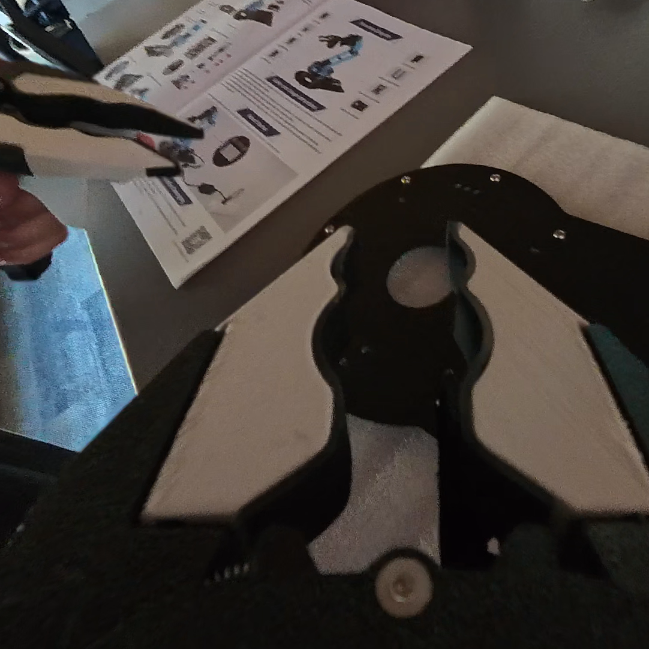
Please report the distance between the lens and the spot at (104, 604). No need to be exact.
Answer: The depth is 6 cm.
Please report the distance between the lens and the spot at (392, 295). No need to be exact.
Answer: The depth is 26 cm.
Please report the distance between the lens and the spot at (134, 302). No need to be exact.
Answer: The depth is 36 cm.
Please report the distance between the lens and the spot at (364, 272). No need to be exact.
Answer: The depth is 27 cm.
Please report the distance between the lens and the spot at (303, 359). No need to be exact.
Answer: The depth is 9 cm.
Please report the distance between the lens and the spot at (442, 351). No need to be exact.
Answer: The depth is 22 cm.
